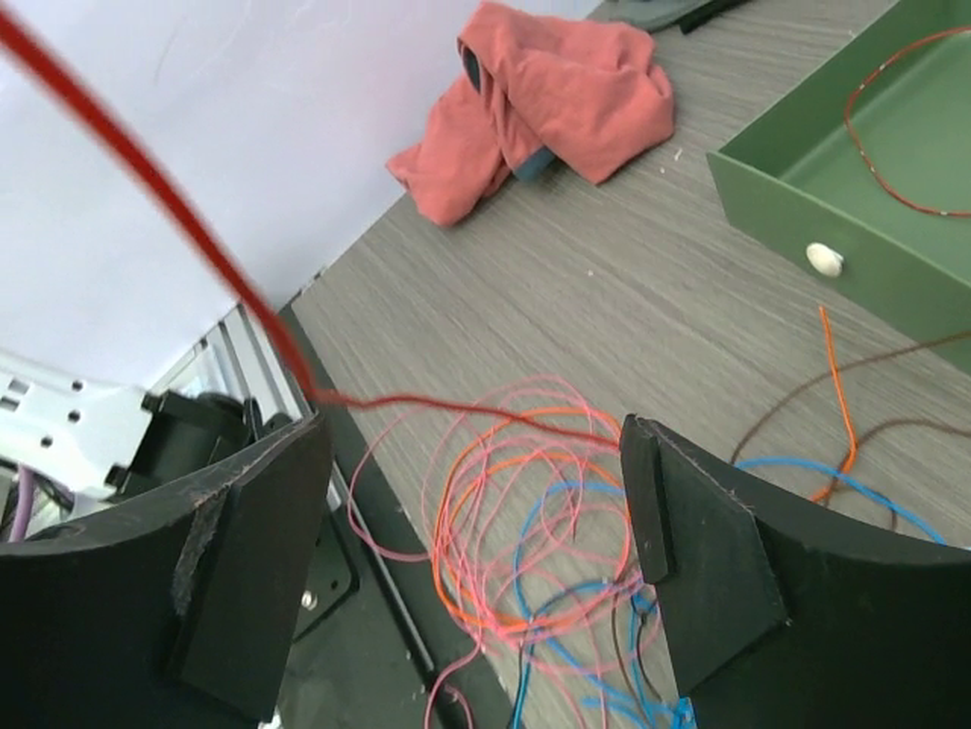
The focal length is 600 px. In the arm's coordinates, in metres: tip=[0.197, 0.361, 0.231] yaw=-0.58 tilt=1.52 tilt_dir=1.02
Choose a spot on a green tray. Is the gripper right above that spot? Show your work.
Green tray: at (885, 243)
Going straight down, the gripper lands at: (687, 619)
Gap right in the image ≈ 0.136 m
Gap up in the image ≈ 0.134 m
Image right, in the arm's axes = (cos(yaw), sin(yaw)) = (cos(-0.58), sin(-0.58)) = (0.836, -0.548)
Image up, in the arm's axes = (-sin(yaw), cos(yaw)) = (0.548, 0.836)
Move = gap right · image right + gap up · image up = 0.136 · (0.836, -0.548) + 0.134 · (0.548, 0.836) = (0.187, 0.037) m
Target = tip + move = (0.197, 0.361) + (0.187, 0.037) = (0.384, 0.398) m
Length of the move = √(0.187² + 0.037²) = 0.191 m
Lined up (within 0.02 m)? 0.191 ≥ 0.02, so no
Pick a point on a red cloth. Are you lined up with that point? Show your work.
Red cloth: at (578, 90)
Going straight down, the gripper lands at: (687, 619)
Gap right in the image ≈ 0.007 m (as if seen from straight overhead; perspective puts the point's pixel left of the landing spot)
Gap up in the image ≈ 0.368 m
Image right, in the arm's axes = (cos(yaw), sin(yaw)) = (cos(-0.58), sin(-0.58)) = (0.836, -0.548)
Image up, in the arm's axes = (-sin(yaw), cos(yaw)) = (0.548, 0.836)
Move = gap right · image right + gap up · image up = 0.007 · (0.836, -0.548) + 0.368 · (0.548, 0.836) = (0.208, 0.304) m
Target = tip + move = (0.197, 0.361) + (0.208, 0.304) = (0.405, 0.665) m
Length of the move = √(0.208² + 0.304²) = 0.368 m
Lined up (within 0.02 m)? 0.368 ≥ 0.02, so no
